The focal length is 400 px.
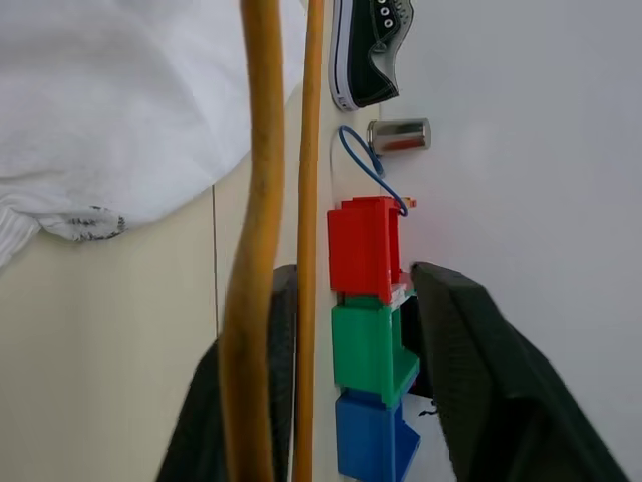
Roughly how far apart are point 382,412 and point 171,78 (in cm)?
42.1

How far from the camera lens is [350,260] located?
480 millimetres

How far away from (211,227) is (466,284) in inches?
9.78

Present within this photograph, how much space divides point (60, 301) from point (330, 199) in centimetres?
34.1

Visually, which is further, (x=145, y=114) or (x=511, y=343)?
(x=145, y=114)

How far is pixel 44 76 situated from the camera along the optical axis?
0.586 feet

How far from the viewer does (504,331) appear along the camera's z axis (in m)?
0.066

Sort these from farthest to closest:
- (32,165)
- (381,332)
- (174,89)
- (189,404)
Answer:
(381,332), (174,89), (32,165), (189,404)

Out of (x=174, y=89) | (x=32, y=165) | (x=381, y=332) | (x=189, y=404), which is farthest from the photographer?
(x=381, y=332)

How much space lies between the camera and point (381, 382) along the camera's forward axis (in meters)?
0.474

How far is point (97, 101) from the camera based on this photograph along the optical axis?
0.201 m

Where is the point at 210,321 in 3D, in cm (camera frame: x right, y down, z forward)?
(-8.0, 6.1, 29.9)

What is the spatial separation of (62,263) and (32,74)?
0.292 feet

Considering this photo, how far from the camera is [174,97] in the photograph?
244 millimetres

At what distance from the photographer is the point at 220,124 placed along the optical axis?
0.280m

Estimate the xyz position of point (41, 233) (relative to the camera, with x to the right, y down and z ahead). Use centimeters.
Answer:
(-13.1, -0.4, 18.8)

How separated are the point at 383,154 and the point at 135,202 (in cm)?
46.3

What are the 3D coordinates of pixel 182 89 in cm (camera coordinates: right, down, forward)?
(-8.4, -9.6, 25.0)

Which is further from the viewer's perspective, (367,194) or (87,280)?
(367,194)

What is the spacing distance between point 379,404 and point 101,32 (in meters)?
0.458

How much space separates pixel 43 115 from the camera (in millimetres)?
179

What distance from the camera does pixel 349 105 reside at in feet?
1.622
